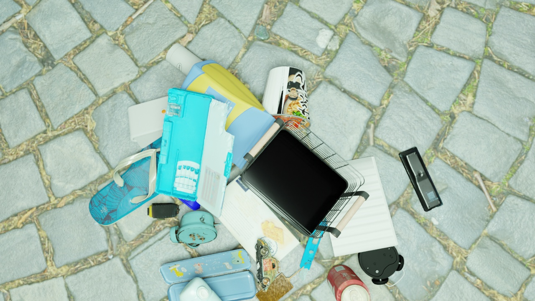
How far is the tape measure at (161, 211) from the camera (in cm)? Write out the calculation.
Edges: (147, 210), (179, 210)
Actual size across the line of sight ≈ 7.4 cm
Apparent size = 179 − 147 = 32 px
Focal length ≈ 380 px
Depth = focal length × actual size / apparent size = 380 × 7.4 / 32 = 87.9 cm
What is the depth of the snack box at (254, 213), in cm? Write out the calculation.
Edges: (226, 187), (286, 255)
Actual size across the line of sight ≈ 21.0 cm
Apparent size = √((286 − 226)² + (255 − 187)²) = 91 px
Depth = focal length × actual size / apparent size = 380 × 21.0 / 91 = 87.7 cm
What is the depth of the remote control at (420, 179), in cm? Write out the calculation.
Edges: (407, 149), (434, 208)
Actual size across the line of sight ≈ 15.0 cm
Apparent size = √((434 − 407)² + (208 − 149)²) = 65 px
Depth = focal length × actual size / apparent size = 380 × 15.0 / 65 = 87.7 cm
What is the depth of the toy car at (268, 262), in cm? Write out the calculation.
Edges: (262, 239), (265, 291)
Actual size across the line of sight ≈ 11.3 cm
Apparent size = √((265 − 262)² + (291 − 239)²) = 52 px
Depth = focal length × actual size / apparent size = 380 × 11.3 / 52 = 82.6 cm
